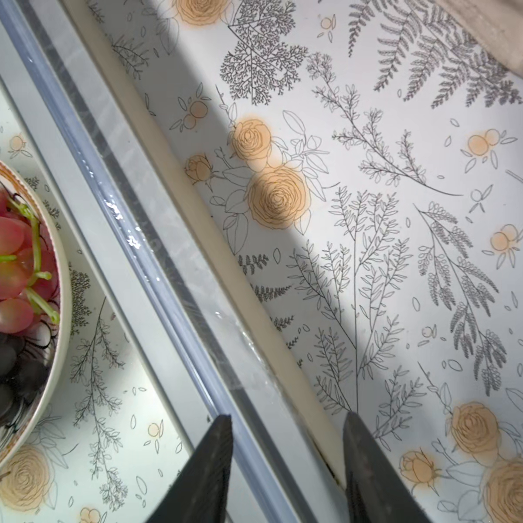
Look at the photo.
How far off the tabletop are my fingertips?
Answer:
approximately 3.6 in
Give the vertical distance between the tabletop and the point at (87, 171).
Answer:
approximately 2.4 in
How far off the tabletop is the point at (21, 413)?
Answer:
approximately 1.2 in
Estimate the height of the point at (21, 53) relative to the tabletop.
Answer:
approximately 2.3 in
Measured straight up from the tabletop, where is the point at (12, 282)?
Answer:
approximately 1.7 in
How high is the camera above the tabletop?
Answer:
approximately 7.5 in
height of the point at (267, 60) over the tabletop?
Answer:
approximately 0.0 in
